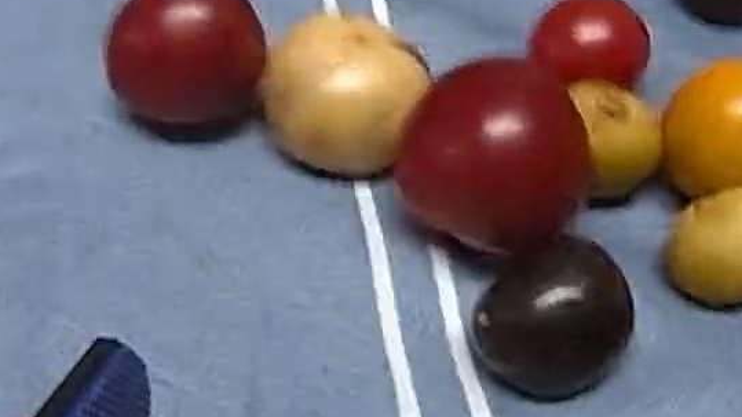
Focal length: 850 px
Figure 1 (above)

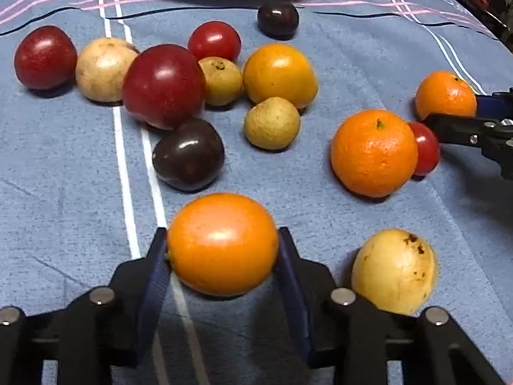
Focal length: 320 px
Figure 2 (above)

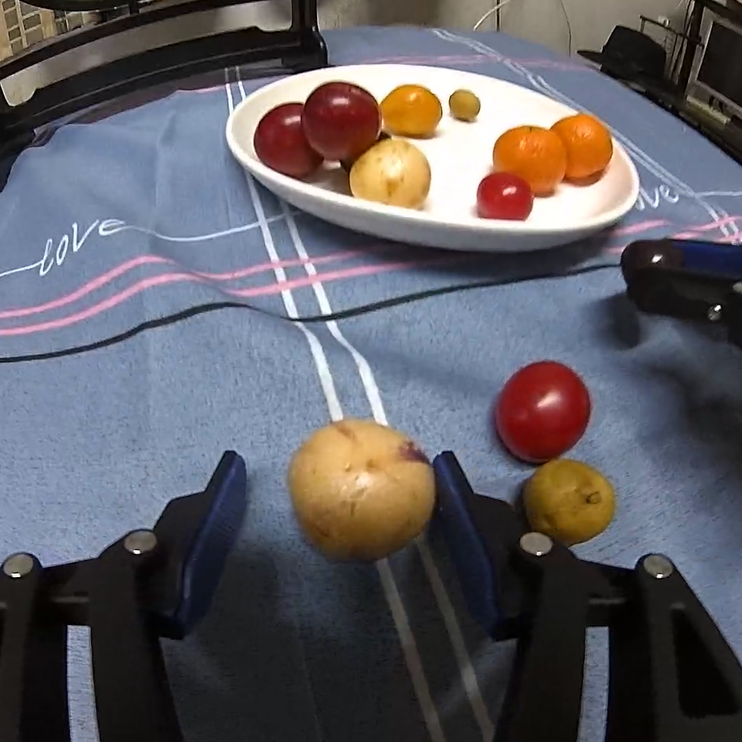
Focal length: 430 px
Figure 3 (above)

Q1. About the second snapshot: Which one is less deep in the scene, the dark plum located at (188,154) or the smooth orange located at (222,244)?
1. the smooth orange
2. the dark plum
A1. 1. the smooth orange

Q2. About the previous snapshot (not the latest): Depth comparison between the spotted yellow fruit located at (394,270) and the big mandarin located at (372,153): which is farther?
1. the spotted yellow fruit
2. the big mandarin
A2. 2. the big mandarin

